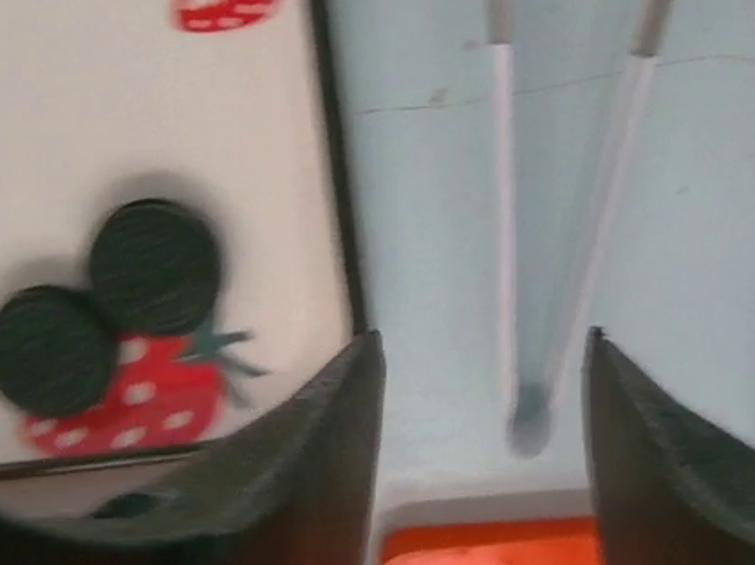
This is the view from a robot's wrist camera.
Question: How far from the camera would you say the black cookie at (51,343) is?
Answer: The distance between the lens and the black cookie at (51,343) is 10 in.

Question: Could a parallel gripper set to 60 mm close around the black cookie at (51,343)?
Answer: Yes

